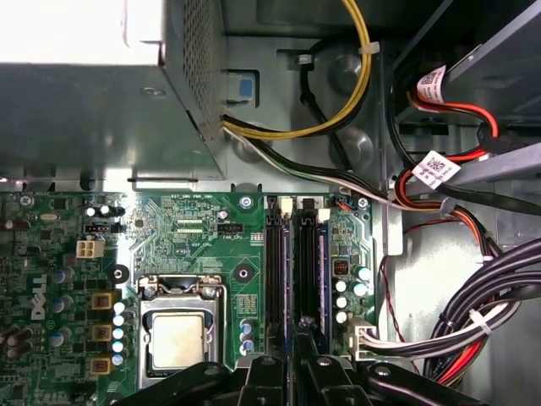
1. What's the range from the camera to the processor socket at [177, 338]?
19.4 centimeters
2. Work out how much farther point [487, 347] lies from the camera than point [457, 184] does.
8.6 centimeters
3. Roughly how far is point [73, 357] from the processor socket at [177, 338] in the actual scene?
6.4 centimeters
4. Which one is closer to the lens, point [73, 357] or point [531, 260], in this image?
point [531, 260]
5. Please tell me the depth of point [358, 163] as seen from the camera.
22.3 centimeters
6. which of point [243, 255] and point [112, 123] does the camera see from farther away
point [243, 255]
